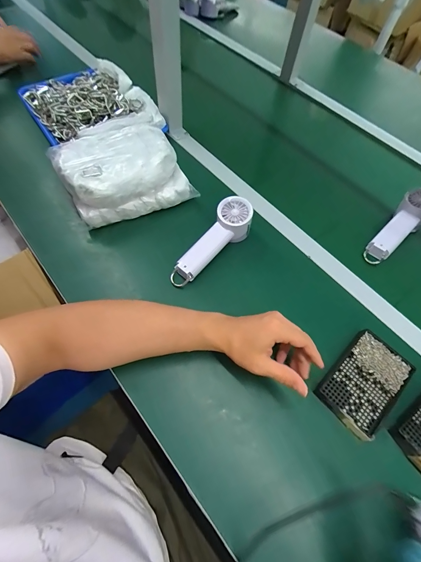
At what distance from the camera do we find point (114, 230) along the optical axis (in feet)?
1.77

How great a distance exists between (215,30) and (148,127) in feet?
2.87

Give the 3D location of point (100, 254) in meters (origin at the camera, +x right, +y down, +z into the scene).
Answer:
(-0.204, -0.050, 0.513)

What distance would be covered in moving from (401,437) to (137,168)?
1.890 ft

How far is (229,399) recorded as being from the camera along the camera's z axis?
15.81 inches

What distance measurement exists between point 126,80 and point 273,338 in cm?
69.9

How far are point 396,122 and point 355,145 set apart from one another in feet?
0.51

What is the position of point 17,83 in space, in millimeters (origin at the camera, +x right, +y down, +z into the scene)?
(-482, -491, 690)

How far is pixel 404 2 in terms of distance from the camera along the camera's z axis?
1.02 m

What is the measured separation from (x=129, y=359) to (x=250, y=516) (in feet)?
0.85

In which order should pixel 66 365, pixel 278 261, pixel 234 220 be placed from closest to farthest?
pixel 66 365 < pixel 234 220 < pixel 278 261

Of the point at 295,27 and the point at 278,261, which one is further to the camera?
the point at 295,27

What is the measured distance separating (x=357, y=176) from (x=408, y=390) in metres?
0.95

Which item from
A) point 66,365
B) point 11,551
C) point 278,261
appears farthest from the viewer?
point 278,261

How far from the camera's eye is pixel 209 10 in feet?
3.30

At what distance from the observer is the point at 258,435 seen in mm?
398

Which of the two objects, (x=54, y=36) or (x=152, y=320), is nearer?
(x=152, y=320)

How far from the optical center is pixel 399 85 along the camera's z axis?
0.97 metres

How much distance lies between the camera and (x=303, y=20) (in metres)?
0.70

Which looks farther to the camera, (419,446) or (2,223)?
(2,223)

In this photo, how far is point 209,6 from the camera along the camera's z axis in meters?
1.00

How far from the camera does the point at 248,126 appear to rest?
128.1cm

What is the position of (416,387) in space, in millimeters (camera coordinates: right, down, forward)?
(321, 166, 433)
